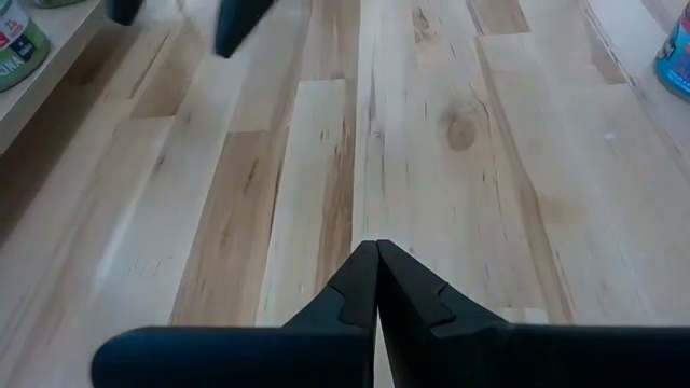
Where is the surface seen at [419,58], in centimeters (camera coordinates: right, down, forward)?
(5.4, -10.4, 26.0)

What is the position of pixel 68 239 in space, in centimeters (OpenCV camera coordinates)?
(-16.2, 2.5, 20.0)

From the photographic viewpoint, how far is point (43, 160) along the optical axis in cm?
24.0

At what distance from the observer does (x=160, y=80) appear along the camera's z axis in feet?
0.916

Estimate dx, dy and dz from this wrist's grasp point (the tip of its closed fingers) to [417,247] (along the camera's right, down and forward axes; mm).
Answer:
(25, 6, 67)

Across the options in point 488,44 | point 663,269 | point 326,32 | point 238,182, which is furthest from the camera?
point 326,32

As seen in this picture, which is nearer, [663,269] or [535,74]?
[663,269]

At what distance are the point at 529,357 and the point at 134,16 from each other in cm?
22.6

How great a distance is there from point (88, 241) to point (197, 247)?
6.8 centimetres

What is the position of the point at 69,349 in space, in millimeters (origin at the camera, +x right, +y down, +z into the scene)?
(-133, 73, 165)

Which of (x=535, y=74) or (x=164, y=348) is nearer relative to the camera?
(x=164, y=348)

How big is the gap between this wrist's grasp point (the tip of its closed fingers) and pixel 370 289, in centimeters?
3.8

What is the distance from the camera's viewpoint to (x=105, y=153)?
238mm

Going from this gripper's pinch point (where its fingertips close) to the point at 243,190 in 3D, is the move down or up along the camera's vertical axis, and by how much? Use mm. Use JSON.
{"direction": "up", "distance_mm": 23}

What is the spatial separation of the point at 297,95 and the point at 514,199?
0.160 m

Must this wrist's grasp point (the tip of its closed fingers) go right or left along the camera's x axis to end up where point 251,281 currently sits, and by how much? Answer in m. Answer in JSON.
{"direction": "left", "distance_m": 0.058}

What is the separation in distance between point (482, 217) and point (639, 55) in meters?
0.178

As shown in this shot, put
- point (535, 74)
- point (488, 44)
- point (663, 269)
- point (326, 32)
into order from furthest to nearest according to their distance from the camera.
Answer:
1. point (326, 32)
2. point (488, 44)
3. point (535, 74)
4. point (663, 269)

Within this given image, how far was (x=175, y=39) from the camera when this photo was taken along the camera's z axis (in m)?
0.312

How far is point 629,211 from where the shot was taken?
0.175 metres

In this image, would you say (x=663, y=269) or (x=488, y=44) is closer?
(x=663, y=269)

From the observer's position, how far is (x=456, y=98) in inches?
9.16

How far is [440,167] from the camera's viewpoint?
0.663 ft

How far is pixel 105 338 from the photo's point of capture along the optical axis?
16.6 cm

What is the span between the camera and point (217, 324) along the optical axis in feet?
0.539

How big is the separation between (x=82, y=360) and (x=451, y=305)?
18.1cm
